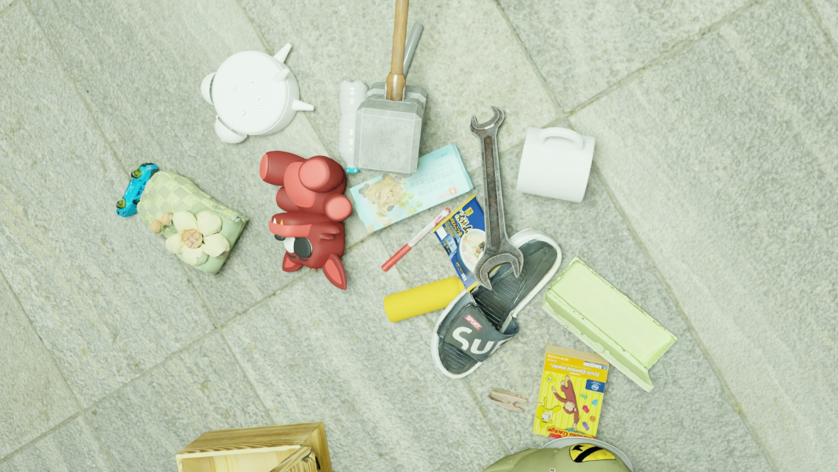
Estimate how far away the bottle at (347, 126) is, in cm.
91.3
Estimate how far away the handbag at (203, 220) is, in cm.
95.4
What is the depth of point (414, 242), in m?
0.924
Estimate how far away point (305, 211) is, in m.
0.849
